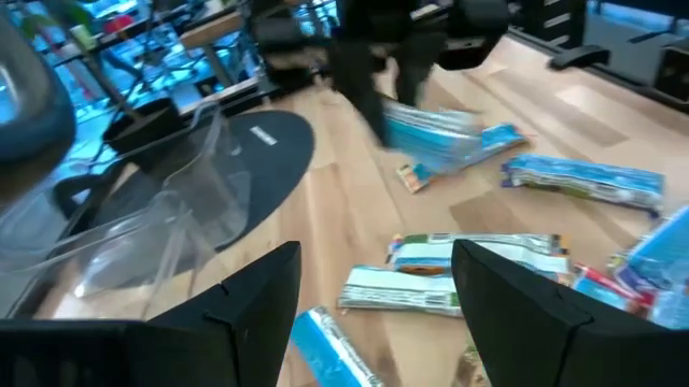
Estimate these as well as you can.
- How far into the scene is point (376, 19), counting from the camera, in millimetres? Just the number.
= 244
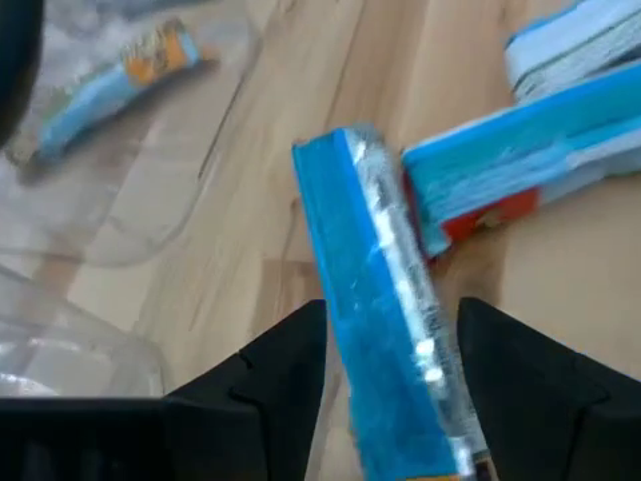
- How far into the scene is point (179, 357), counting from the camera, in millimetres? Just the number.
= 155
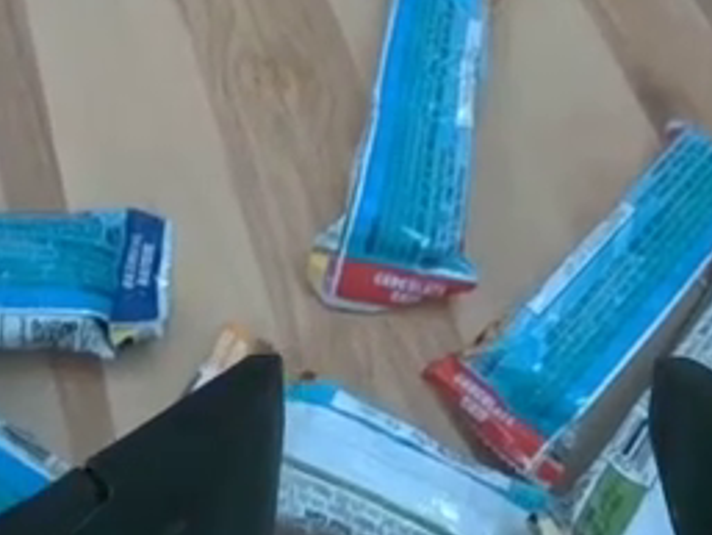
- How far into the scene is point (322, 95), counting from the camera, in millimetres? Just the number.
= 266
